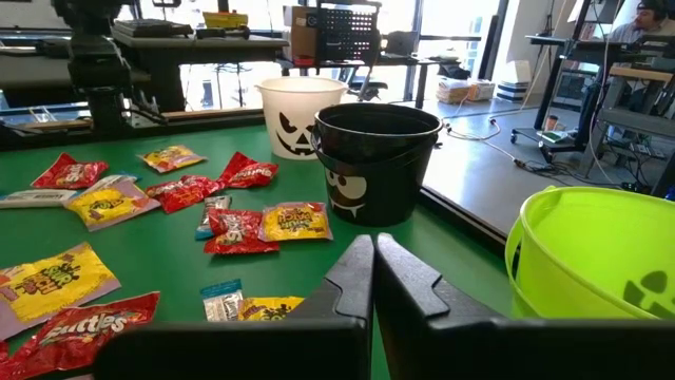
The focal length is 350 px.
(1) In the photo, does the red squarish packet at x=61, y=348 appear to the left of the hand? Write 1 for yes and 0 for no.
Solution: 1
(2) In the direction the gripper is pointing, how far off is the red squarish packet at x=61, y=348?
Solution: 7.7 cm
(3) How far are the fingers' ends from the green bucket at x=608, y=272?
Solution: 24.9 cm
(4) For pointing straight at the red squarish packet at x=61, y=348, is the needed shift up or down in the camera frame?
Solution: down
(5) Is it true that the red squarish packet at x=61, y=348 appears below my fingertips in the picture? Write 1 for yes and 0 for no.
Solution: 1
